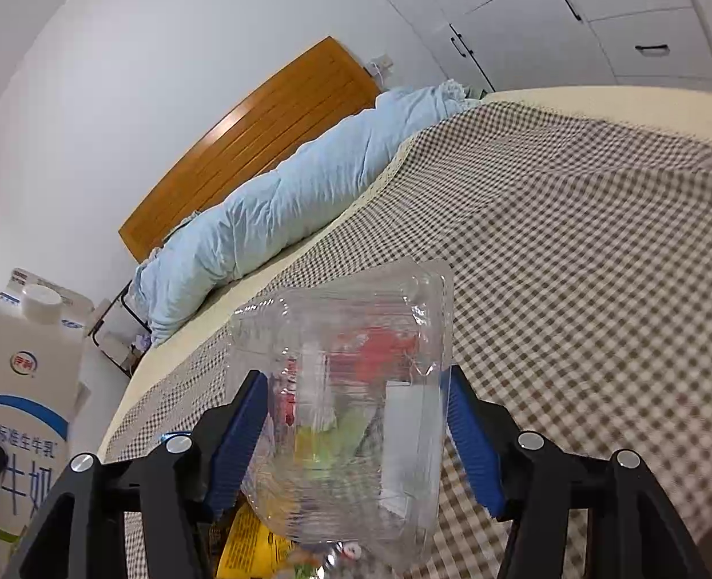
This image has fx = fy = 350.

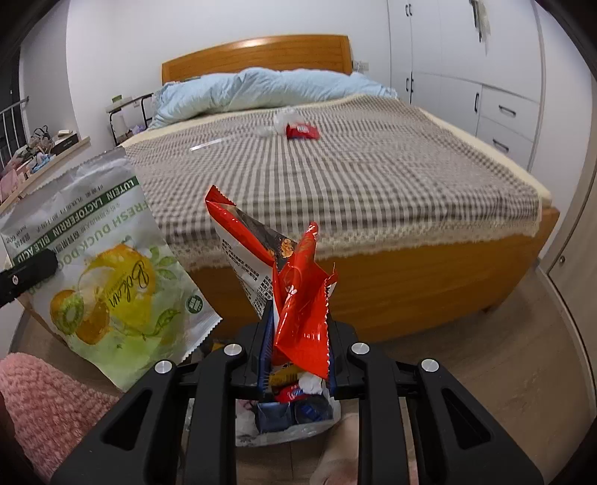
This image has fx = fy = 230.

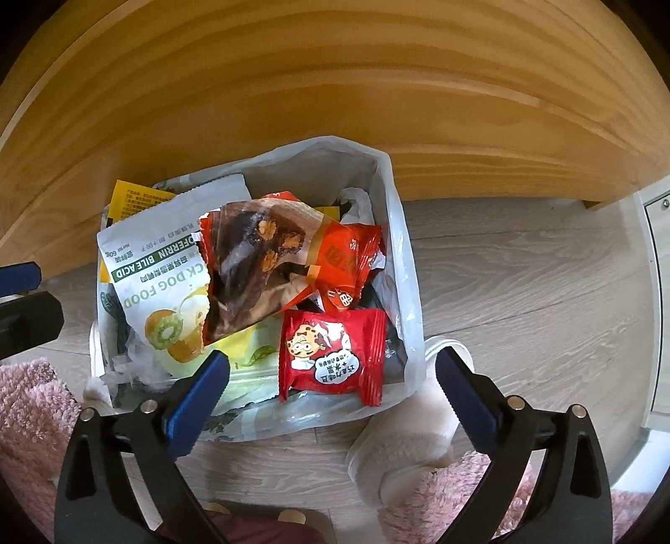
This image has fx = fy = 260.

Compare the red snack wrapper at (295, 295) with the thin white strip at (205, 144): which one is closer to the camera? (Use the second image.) the red snack wrapper
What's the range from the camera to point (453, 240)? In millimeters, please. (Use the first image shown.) 465 millimeters
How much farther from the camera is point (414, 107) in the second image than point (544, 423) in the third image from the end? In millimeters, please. 465 millimeters
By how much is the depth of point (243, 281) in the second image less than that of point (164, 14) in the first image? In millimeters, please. 1327 millimeters
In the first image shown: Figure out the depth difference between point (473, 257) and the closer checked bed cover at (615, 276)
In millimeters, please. 167 millimeters
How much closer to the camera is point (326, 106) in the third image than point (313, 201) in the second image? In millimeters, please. 136 millimeters
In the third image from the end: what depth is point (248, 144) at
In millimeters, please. 1853 millimeters
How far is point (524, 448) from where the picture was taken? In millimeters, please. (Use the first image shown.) 70 millimeters
